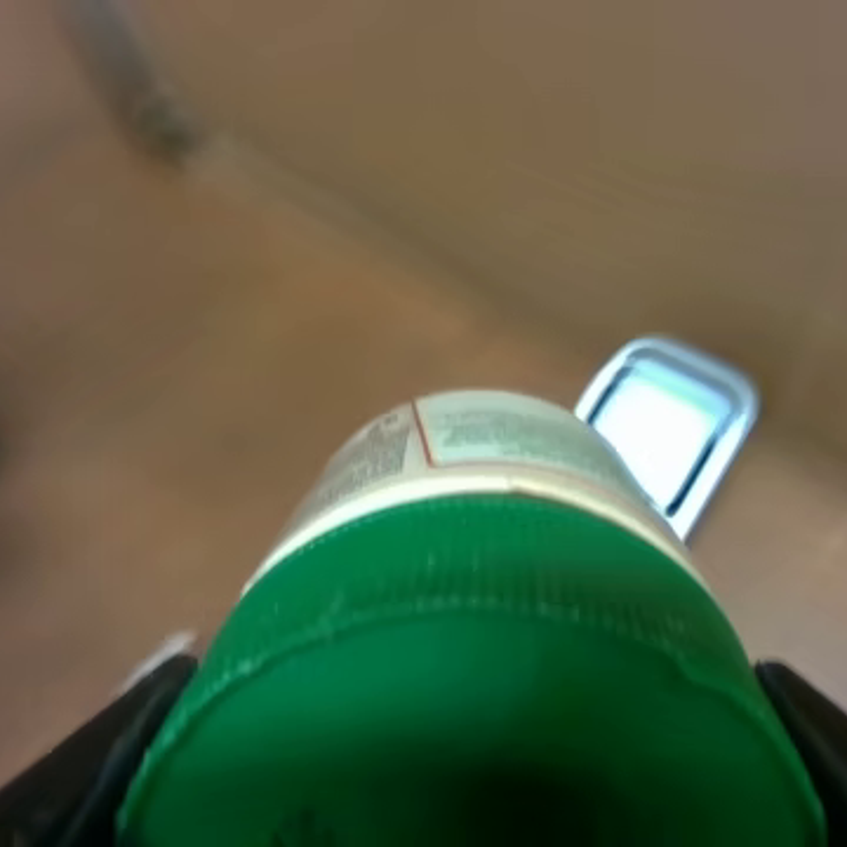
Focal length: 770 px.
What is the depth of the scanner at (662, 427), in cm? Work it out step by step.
Physical size ≈ 9.0 cm
Edges: (590, 384), (728, 466)
Size in pixels = √((728 - 590)² + (466 - 384)²) = 161 px
Distance from the camera = focal length · physical size / size in pixels = 770 · 9.0 / 161 = 43.0 cm
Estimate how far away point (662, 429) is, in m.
0.429
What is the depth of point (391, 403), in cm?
55.4
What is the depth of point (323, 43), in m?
0.543
